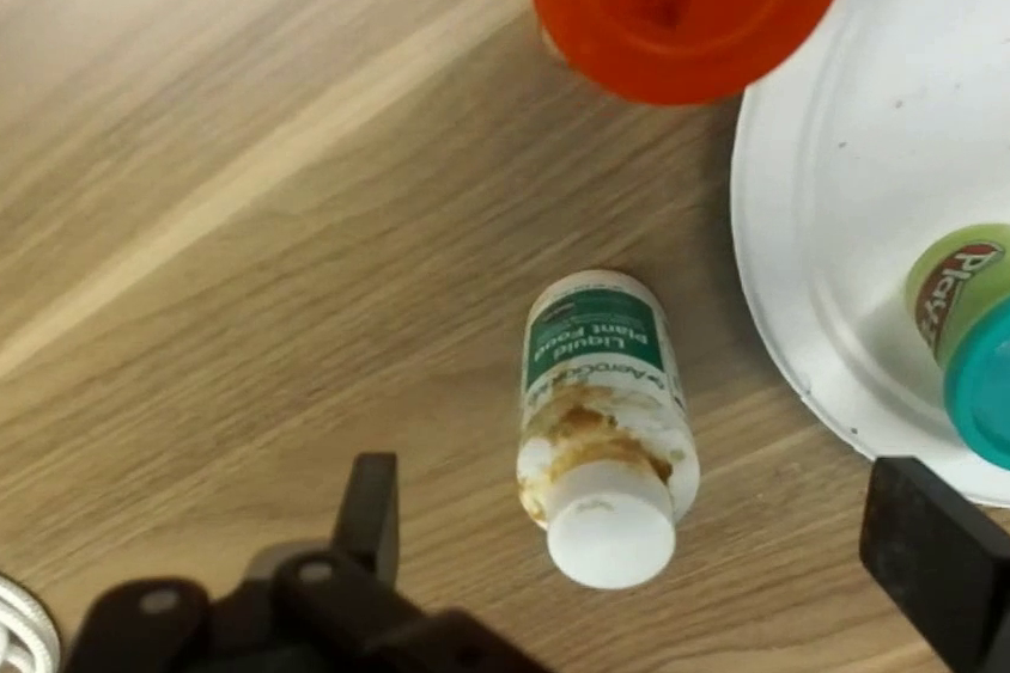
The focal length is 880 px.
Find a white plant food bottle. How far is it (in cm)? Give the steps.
Position in the image: (606, 441)
Opposite edges: (521, 429), (689, 429)
Size in the image = 689 - 521 = 168 px
Physical size: about 3.7 cm
Depth = focal length * physical size / size in the image = 880 * 3.7 / 168 = 19.4 cm
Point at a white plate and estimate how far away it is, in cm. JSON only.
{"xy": [999, 89], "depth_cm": 22.1}
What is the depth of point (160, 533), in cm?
32.3
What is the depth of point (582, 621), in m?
0.327
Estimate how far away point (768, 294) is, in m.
0.235
